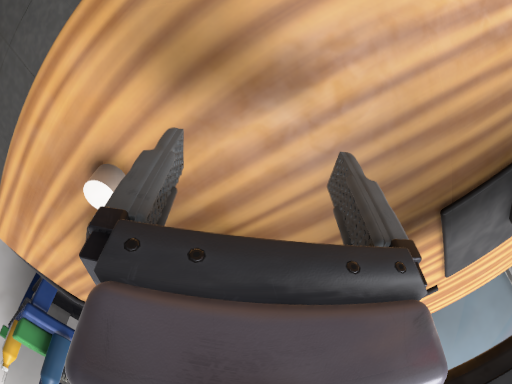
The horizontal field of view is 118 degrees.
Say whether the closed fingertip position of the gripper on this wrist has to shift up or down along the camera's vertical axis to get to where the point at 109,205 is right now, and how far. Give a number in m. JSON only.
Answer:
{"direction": "down", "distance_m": 0.026}

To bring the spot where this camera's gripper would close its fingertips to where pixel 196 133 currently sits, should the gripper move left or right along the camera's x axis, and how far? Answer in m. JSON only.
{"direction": "left", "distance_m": 0.059}

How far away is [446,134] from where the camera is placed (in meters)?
0.218

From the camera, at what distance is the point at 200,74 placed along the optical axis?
19.2 cm

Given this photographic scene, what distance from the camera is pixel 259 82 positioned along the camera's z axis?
0.646 ft

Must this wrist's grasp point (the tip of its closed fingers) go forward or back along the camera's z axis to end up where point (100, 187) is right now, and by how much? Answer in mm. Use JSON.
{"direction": "forward", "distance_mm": 71}

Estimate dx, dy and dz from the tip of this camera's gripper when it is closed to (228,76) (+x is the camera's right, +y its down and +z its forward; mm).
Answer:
(-26, -76, 41)

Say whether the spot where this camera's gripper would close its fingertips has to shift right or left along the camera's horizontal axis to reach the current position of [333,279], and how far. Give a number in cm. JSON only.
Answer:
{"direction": "right", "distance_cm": 1.8}

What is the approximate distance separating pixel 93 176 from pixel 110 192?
28mm

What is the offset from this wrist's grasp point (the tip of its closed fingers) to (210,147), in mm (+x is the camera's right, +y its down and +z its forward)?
(-47, -22, 84)

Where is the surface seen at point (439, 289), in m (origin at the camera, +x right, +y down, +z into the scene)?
(0.435, 0.231, 0.448)

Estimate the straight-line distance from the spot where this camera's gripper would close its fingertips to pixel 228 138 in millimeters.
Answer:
88

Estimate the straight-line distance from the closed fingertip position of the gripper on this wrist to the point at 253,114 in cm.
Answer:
8.0

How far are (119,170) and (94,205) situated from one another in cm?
5.0

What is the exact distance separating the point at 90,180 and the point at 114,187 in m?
0.028

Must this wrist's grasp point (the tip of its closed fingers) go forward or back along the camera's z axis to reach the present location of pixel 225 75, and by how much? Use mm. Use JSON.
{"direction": "forward", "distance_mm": 41}

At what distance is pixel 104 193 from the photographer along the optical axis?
0.746ft

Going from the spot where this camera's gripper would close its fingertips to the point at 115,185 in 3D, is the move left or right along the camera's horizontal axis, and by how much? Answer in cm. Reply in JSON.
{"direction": "left", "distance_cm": 15.1}

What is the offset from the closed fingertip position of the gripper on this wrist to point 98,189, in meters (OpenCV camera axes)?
(-0.166, 0.018, 0.072)

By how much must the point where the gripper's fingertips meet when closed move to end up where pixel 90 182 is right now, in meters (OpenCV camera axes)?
(-0.175, 0.011, 0.069)
